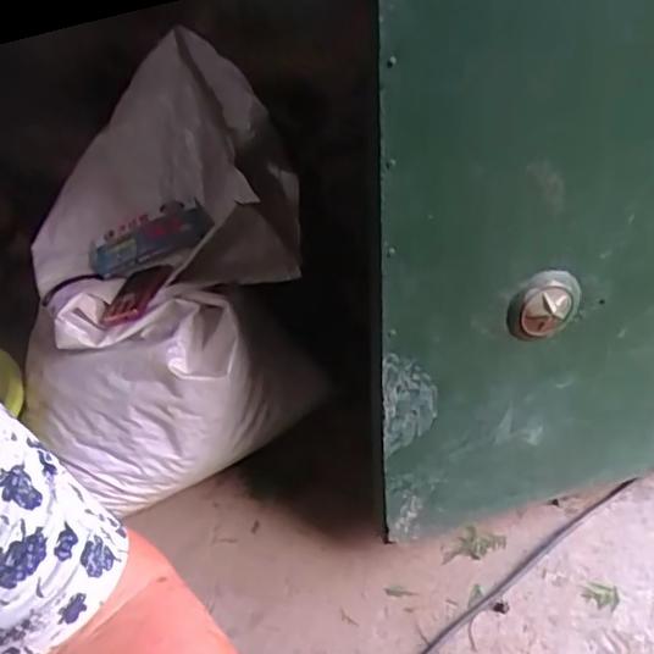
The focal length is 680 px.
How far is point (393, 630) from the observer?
0.830 m

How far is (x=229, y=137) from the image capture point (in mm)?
999

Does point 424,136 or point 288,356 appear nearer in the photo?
point 424,136

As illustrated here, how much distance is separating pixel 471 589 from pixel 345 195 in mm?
702

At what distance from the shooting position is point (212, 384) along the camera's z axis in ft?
2.882

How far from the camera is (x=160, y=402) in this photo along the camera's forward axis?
89.1cm

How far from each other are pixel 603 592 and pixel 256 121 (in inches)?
31.20

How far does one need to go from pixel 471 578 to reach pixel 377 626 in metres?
0.138

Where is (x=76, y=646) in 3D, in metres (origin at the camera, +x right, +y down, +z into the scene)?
(-0.096, 0.122, 0.261)

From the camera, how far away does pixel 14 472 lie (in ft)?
0.833

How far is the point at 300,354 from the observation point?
1164 millimetres

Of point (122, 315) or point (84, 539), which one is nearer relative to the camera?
point (84, 539)

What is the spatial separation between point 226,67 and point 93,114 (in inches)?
11.08

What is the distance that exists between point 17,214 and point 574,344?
101.0 centimetres

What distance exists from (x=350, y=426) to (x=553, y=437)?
34.9 centimetres

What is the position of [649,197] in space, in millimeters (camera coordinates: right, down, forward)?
(351, -141, 743)

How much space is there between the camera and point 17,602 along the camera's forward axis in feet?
0.822

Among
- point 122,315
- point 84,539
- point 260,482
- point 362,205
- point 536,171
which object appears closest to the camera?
point 84,539

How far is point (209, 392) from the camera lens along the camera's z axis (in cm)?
88.2

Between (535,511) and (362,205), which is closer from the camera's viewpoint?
(535,511)

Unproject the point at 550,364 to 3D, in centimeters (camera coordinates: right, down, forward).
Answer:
(26.2, 4.4, 79.9)

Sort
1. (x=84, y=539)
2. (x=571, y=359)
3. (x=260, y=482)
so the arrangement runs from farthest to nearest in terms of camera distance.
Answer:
(x=260, y=482)
(x=571, y=359)
(x=84, y=539)

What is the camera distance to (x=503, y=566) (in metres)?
0.896
